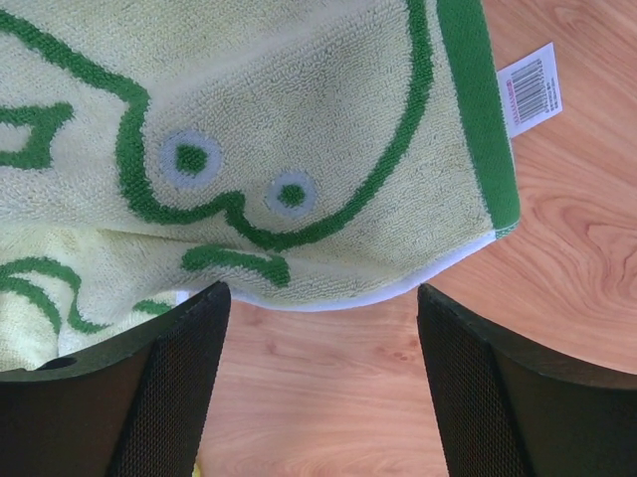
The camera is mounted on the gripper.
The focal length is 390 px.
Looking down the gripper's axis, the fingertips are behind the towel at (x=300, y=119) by 4.3 centimetres.
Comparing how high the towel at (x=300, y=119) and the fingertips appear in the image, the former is higher.
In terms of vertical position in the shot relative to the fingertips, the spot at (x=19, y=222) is further up.
